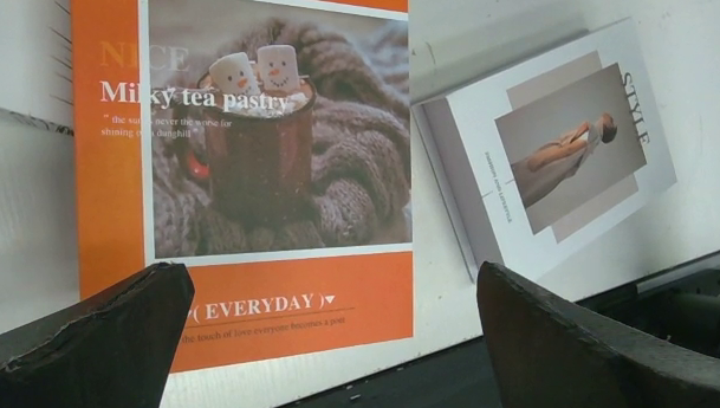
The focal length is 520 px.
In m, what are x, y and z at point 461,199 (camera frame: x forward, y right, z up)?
(0.400, 0.078, 0.003)

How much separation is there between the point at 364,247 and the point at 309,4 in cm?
13.1

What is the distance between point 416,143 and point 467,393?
0.685 feet

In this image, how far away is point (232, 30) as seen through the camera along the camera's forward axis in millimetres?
245

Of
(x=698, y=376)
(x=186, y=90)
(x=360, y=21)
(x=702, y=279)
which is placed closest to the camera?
(x=698, y=376)

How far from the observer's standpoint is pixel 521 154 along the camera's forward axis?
39.1 cm

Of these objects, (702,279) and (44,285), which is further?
(702,279)

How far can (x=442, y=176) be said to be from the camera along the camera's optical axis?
1.334 ft

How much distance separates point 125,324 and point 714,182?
656 mm

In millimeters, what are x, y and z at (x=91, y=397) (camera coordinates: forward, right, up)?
(92, -50, -36)

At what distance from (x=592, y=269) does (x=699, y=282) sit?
0.161 metres

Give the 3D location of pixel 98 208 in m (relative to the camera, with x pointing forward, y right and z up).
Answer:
(0.219, -0.115, -0.002)

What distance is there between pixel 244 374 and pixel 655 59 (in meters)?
0.503

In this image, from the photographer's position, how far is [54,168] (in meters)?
0.280

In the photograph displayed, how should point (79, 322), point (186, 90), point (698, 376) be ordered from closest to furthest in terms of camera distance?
point (698, 376) < point (79, 322) < point (186, 90)

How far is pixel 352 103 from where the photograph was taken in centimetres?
27.5

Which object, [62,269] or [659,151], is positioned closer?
[62,269]

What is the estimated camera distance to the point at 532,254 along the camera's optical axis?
0.395 meters

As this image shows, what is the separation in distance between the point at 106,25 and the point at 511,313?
205 millimetres

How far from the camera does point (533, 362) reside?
10.9 cm

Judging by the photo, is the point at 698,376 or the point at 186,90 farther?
the point at 186,90

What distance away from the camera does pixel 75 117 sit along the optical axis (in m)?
0.215

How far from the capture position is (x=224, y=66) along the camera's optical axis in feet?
0.797
